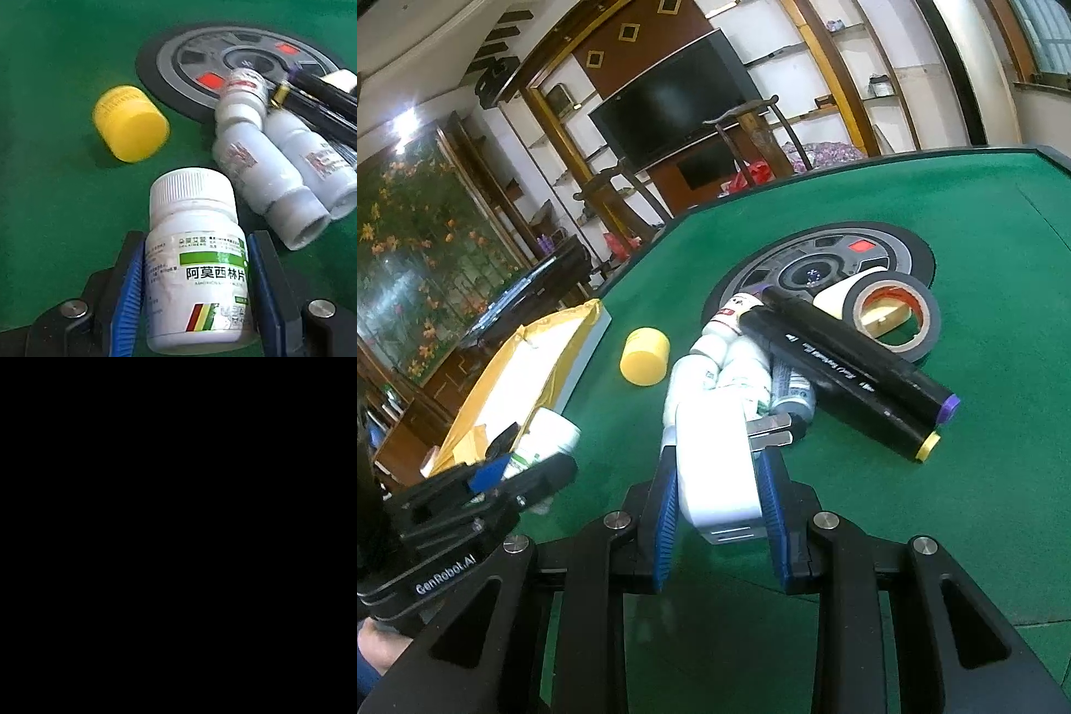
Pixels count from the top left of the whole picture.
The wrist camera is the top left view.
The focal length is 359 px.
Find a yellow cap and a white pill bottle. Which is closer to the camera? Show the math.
Yellow cap: pixel (130, 131), depth ≈ 21.7 cm
White pill bottle: pixel (192, 260), depth ≈ 9.7 cm
Depths: 9.7 < 21.7
Closer to the camera: white pill bottle
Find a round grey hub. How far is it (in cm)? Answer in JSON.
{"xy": [214, 63], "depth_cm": 34.2}
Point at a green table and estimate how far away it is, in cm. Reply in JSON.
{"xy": [53, 92], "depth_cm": 29.1}
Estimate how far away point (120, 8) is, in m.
0.452
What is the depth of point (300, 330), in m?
0.072
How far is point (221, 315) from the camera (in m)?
0.088
